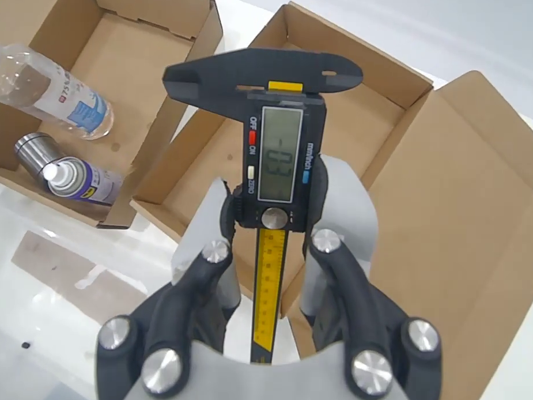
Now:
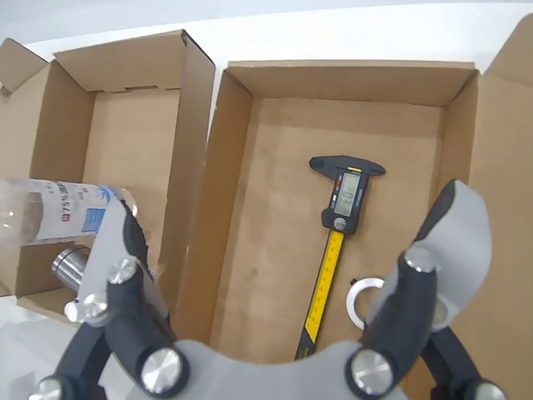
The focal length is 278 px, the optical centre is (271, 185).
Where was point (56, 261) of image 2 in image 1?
[21, 141]
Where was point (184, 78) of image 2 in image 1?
[201, 32]
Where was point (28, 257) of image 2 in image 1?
out of view
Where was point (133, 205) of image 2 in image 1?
[112, 118]
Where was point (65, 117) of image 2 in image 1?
[72, 20]
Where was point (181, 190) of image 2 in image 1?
[167, 116]
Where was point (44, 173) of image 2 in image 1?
hidden
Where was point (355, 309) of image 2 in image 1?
hidden
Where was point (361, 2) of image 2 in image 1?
hidden
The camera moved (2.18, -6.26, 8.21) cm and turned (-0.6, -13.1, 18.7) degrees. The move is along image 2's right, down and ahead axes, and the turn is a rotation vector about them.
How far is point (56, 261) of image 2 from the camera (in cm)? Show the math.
Match in image 1: (21, 141)
Lens distortion: too large to triangulate
Estimated depth ≈ 32.4 cm
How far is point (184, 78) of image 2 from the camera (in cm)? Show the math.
Match in image 1: (201, 32)
Lens distortion: small
With the camera's turn undone = (201, 32) rotated by (0.6, 13.1, -18.7) degrees = (221, 55)
Parallax in x = 221 − 184 = 37 px
Pixels from centre = 221 − 271 = -50 px
Depth = (focal length × move right − pixels from centre × move ahead) ÷ parallax = (278 × 2.18 − (-50) × 8.21) ÷ 37 = (606.04 − (-410.5)) ÷ 37 = 1016.54 ÷ 37 = 27.5 cm
